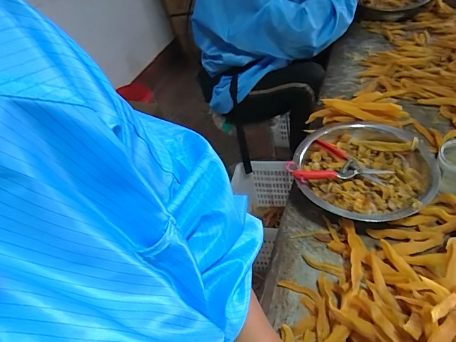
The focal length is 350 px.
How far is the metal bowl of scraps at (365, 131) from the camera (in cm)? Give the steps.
Edge pixels: (292, 156), (438, 185)
Actual size ≈ 30.4 cm
Apparent size = √((438 - 292)² + (185 - 156)²) = 149 px
Distance = focal length · actual size / apparent size = 350 · 30.4 / 149 = 71.4 cm
